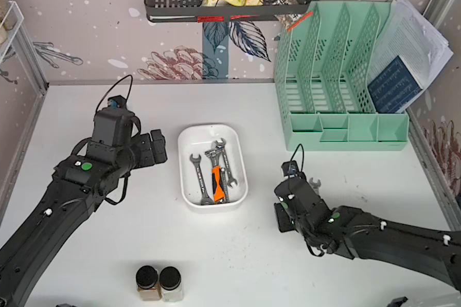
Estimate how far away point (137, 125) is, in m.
0.643
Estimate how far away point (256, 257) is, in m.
0.872
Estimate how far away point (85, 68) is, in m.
1.244
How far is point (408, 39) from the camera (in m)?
1.004
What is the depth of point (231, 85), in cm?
127.5
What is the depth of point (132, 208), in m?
0.973
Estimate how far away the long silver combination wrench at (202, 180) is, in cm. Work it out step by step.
Real span ≈ 14.2 cm
Edge pixels: (196, 156), (207, 205)
Apparent span = √((207 − 196)² + (205 − 156)²) = 50 px
Focal length ≈ 370 px
Depth = focal length × real span ÷ apparent span = 370 × 14.2 ÷ 50 = 105.1 cm
